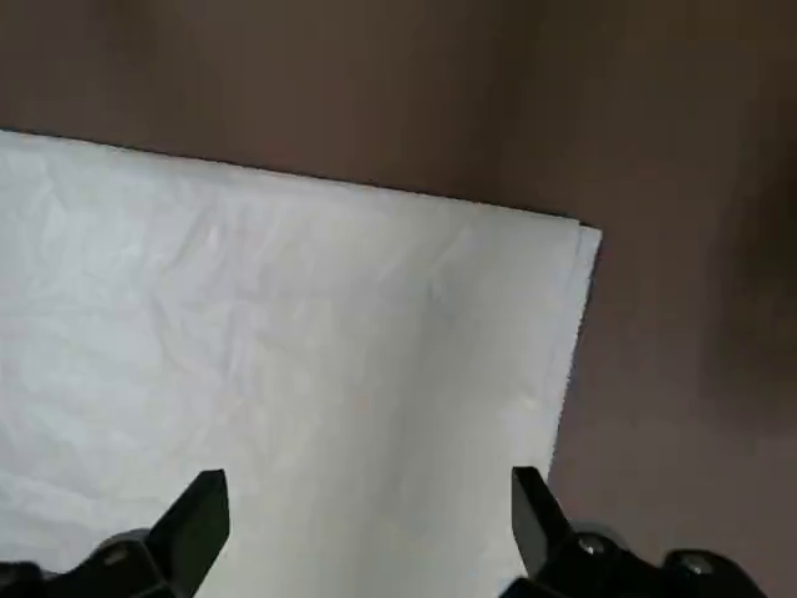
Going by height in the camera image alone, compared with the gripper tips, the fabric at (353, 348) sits higher.
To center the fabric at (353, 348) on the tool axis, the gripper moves 41 millimeters to the left and 32 millimeters down.
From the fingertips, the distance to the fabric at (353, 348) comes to 340 millimeters.
